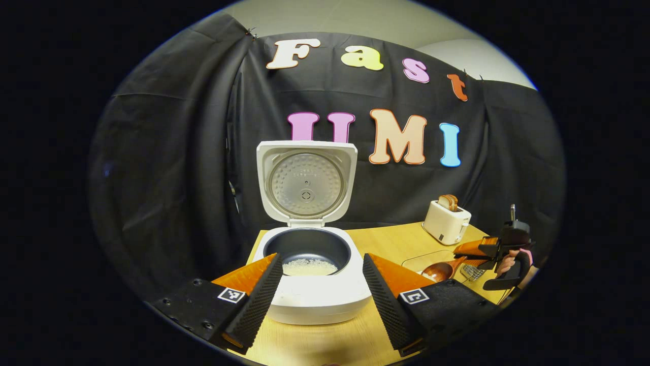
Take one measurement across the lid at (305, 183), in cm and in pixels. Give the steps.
Actual span ≈ 22.8 cm
Opposite edges: (259, 183), (353, 183)
Apparent span = 353 - 259 = 94 px
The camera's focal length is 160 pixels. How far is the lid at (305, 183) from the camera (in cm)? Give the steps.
Distance = focal length * actual span / apparent span = 160 * 22.8 / 94 = 38.8 cm
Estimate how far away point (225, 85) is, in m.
0.471
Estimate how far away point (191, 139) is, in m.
0.401
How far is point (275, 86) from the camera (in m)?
0.619
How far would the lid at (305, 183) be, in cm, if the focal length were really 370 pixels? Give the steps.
Distance = focal length * actual span / apparent span = 370 * 22.8 / 94 = 89.7 cm
